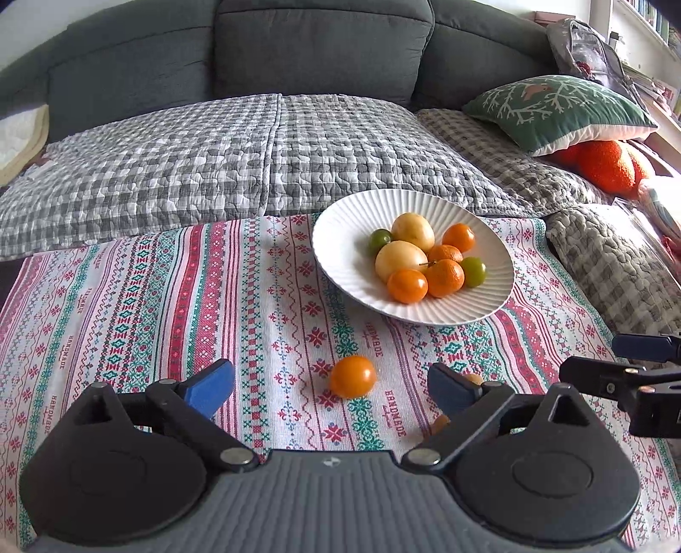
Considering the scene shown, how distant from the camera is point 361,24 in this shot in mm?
595

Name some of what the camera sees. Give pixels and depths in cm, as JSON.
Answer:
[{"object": "grey checked quilt", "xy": [238, 149], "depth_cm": 39.1}, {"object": "white ribbed plate", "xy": [340, 220], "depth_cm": 33.9}, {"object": "green pillow", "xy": [557, 111], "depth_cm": 39.3}]

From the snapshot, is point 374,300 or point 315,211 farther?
point 315,211

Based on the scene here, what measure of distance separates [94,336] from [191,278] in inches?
4.83

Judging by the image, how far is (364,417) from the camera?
0.224 meters

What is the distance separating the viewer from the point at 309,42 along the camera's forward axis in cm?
61.7

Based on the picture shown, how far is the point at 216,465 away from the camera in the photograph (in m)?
0.058

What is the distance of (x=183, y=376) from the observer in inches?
9.01

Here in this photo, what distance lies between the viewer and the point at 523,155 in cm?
49.2

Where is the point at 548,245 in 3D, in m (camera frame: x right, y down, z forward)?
(0.315, -0.067, 0.379)

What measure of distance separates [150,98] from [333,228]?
73.6 cm

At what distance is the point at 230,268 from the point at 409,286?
18.1cm

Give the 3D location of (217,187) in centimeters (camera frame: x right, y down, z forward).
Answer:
(-14.0, -12.7, 35.8)

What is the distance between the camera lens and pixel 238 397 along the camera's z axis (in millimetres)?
222

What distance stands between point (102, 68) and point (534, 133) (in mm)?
1090

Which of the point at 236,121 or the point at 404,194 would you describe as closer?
the point at 404,194

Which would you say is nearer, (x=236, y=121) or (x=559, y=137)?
(x=559, y=137)

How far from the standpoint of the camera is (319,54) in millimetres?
635
